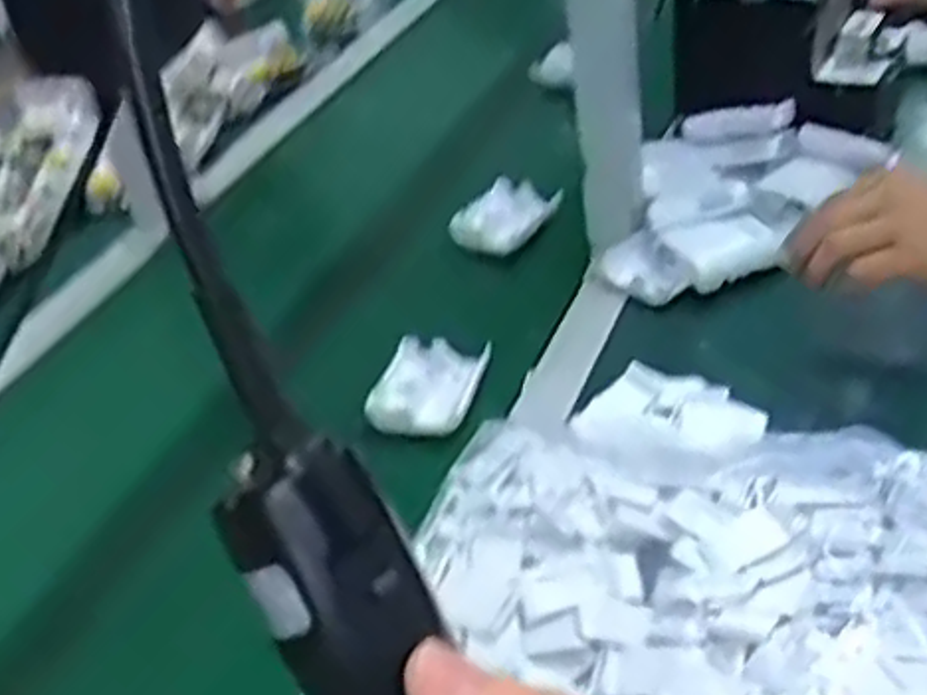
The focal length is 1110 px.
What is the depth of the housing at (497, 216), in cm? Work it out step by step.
Edges: (482, 254), (559, 190)
True size ≈ 8.3 cm
Size in the image = √((559 - 482)² + (254 - 190)²) = 100 px
Distance = focal length × true size / size in the image = 1110 × 8.3 / 100 = 92.1 cm
